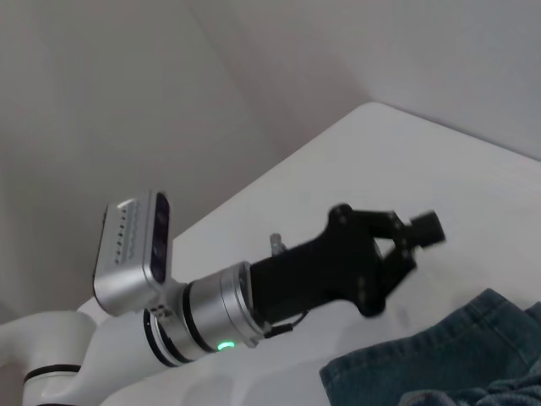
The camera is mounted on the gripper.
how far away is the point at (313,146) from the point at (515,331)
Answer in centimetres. My estimate is 46.7 cm.
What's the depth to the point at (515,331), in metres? Estimated at 0.425 m.
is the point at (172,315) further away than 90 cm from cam no
